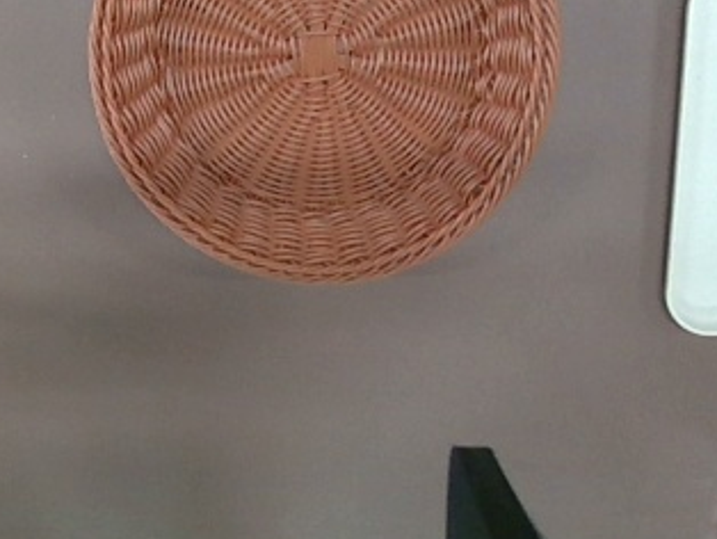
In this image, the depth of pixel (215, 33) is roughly 57.4 centimetres.
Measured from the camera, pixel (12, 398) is 67.1 centimetres away.
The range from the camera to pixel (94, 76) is 53.5 centimetres.
